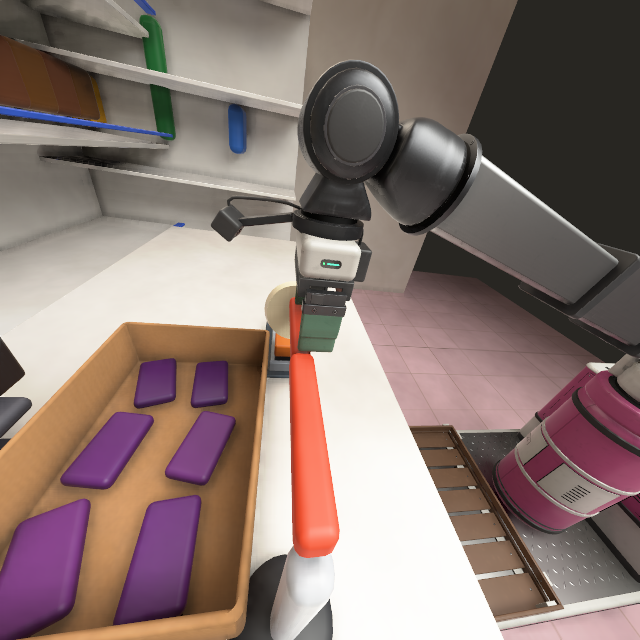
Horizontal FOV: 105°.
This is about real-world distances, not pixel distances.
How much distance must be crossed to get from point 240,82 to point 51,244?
49.61 inches

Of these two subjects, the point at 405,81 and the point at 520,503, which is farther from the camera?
the point at 405,81

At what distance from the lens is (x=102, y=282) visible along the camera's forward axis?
76.9cm

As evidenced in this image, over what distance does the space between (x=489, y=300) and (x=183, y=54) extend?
3611mm

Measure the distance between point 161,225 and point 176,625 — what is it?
1.919 m

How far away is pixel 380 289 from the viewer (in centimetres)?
281.1

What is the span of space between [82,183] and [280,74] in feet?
4.222

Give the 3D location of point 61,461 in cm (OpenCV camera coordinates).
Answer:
(-36.3, 19.9, 34.2)

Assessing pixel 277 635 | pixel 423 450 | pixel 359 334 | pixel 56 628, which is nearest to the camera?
pixel 277 635

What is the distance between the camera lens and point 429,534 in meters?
0.358

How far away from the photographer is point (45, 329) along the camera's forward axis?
0.569 meters

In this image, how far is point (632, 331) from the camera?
1.140ft

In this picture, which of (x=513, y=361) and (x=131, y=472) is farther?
(x=513, y=361)

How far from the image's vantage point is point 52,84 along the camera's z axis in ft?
3.297

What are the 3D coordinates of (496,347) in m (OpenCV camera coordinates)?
(1.597, 0.249, 2.203)

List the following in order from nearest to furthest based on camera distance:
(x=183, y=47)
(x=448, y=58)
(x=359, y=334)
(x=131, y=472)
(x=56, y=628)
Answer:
(x=56, y=628), (x=131, y=472), (x=359, y=334), (x=183, y=47), (x=448, y=58)

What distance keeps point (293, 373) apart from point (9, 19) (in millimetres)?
1944

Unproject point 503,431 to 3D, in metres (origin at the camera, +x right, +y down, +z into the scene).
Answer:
(0.846, 0.514, 1.123)

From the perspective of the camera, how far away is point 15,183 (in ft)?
3.482

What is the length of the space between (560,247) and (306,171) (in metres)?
2.199

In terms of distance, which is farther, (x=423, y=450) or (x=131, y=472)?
(x=423, y=450)

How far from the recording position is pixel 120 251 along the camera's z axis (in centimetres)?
119.9

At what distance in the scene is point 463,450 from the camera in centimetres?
95.8
